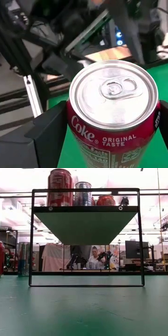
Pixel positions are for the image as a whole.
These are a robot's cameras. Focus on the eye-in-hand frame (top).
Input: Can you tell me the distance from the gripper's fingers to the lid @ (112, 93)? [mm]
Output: 21mm
